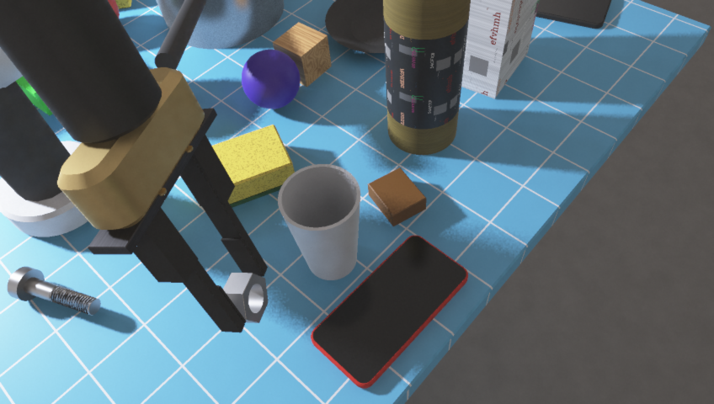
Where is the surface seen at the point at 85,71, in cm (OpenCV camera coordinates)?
(-11.7, -5.6, 23.5)

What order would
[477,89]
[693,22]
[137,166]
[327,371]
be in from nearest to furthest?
[137,166], [327,371], [477,89], [693,22]

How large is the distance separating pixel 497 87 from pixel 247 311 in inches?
15.56

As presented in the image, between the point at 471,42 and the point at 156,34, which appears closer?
the point at 471,42

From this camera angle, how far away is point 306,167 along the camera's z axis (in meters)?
0.46

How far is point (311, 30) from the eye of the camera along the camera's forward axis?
2.152 feet

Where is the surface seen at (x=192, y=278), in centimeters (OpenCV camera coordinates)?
(-9.8, 4.5, 32.5)

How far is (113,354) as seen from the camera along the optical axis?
0.48 metres

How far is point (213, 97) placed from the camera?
0.67m

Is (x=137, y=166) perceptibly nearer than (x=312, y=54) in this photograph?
Yes

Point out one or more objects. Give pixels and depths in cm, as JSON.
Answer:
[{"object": "sponge", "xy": [255, 164], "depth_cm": 55.4}, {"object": "block", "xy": [396, 196], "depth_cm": 53.4}, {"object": "nut", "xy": [241, 295], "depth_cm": 36.6}]

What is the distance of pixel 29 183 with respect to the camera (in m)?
0.52

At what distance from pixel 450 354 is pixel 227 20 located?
1.01m

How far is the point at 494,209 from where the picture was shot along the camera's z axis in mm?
542

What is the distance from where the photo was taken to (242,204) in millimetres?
568

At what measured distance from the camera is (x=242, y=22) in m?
0.70

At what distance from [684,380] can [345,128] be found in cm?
117.1

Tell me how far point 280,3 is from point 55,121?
0.32 metres
